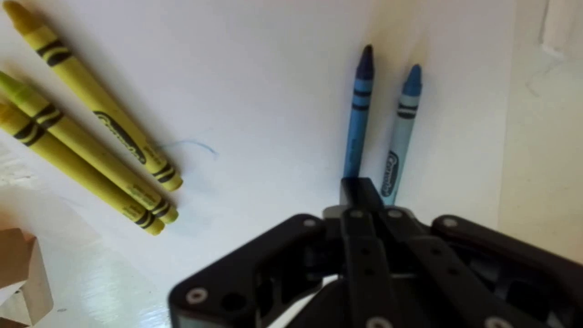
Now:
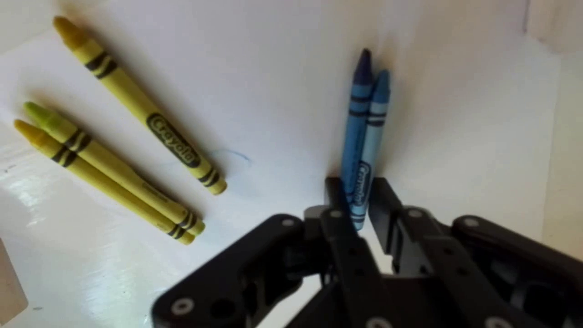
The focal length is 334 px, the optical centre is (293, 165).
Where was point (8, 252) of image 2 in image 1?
[42, 251]
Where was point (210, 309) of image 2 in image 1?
on the gripper
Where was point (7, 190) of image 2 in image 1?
[50, 188]
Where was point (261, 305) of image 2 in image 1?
on the gripper
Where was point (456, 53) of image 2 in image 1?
[481, 59]
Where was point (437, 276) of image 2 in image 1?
on the gripper
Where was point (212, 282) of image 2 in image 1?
on the gripper
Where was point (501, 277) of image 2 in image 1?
on the gripper
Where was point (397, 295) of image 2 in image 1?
on the gripper
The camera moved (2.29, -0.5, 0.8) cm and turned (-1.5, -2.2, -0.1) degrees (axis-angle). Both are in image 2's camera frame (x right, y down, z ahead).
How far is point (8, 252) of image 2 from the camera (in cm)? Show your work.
Match in image 1: (42, 251)
Lens distortion: small
With the camera's turn undone = (42, 251) rotated by (1.5, 2.2, 0.1) degrees = (63, 239)
Shift in x = 63 − 8 = 55 px
Pixels from centre = 63 − 293 = -230 px
Depth = (focal length × move right − pixels from centre × move ahead) ÷ shift = (334 × 2.29 − (-230) × 0.8) ÷ 55 = (764.86 − (-184)) ÷ 55 = 948.86 ÷ 55 = 17.3 cm
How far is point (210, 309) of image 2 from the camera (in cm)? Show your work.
Match in image 1: it moves with the camera, so can't triangulate
Depth by eye ≈ 8.3 cm
